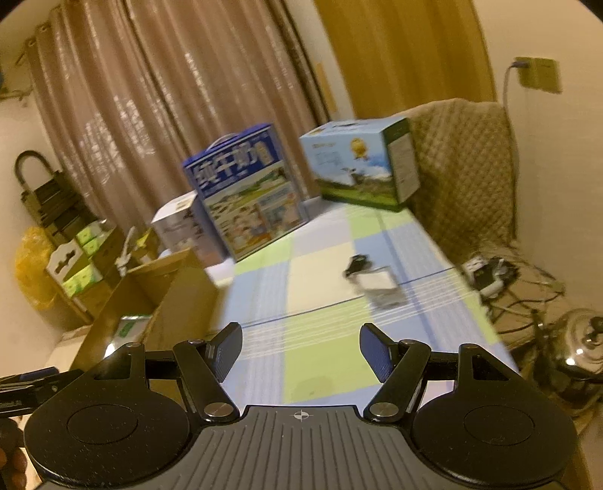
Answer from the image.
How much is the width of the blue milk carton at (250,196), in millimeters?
Approximately 217 mm.
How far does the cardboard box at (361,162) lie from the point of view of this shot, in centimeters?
The cardboard box at (361,162) sits about 61.1 cm away.
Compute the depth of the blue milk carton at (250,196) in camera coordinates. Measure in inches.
Depth: 25.2 in.
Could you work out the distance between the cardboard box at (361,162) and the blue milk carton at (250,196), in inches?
Somewhere around 10.6 in.
